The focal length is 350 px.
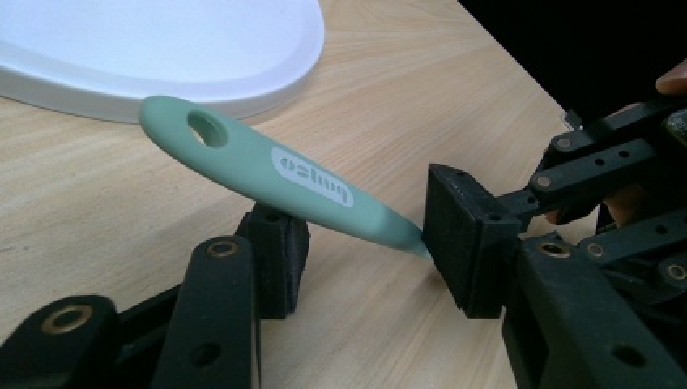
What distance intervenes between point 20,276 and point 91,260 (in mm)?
15

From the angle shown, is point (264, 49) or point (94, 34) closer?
point (94, 34)

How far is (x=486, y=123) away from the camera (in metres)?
0.29

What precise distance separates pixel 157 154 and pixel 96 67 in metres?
0.04

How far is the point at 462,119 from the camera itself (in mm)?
268

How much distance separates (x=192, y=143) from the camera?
0.06m

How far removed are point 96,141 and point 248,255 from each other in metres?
0.08

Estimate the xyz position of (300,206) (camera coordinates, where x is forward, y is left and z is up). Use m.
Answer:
(0.079, 0.010, -0.003)

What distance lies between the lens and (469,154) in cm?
24.4

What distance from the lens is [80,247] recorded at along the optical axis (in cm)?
9.8

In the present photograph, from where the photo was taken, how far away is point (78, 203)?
0.341 feet

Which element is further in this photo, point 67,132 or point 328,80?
point 328,80

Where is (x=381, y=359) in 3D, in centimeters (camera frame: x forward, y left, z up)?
(12.8, -1.4, -6.0)

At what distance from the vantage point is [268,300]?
3.23 inches

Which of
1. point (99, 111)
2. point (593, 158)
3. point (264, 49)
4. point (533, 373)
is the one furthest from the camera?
point (264, 49)

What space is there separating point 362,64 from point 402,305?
0.16 m

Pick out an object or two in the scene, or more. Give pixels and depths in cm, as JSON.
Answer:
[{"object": "mint-green handle", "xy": [276, 170], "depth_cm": 7.4}]

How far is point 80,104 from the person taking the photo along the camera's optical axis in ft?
0.38
